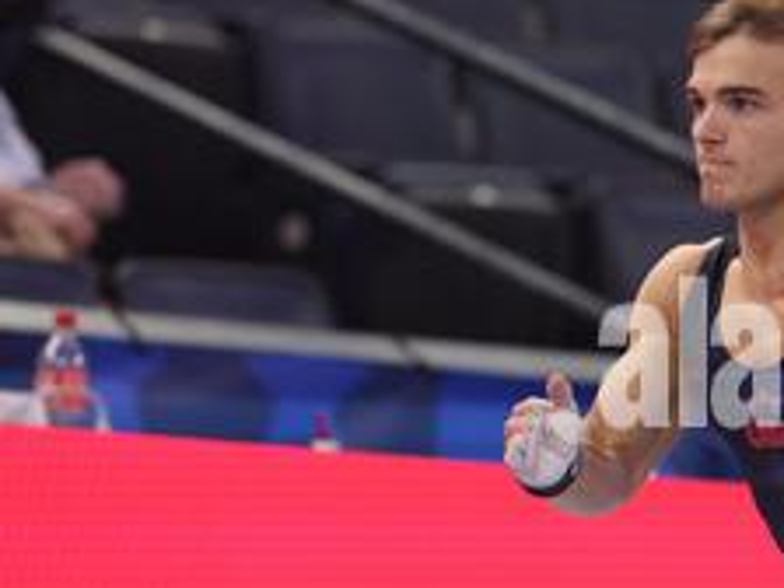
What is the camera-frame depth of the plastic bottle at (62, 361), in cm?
1373.4
